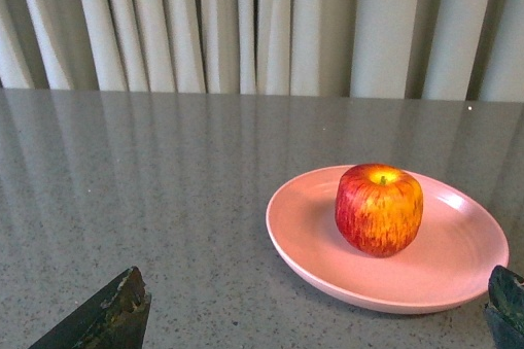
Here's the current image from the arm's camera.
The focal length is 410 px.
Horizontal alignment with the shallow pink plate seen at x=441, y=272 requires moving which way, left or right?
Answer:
right
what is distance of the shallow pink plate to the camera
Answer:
0.324 metres
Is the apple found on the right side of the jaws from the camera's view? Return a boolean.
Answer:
true
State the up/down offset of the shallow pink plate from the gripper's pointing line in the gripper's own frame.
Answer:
0.152 metres down
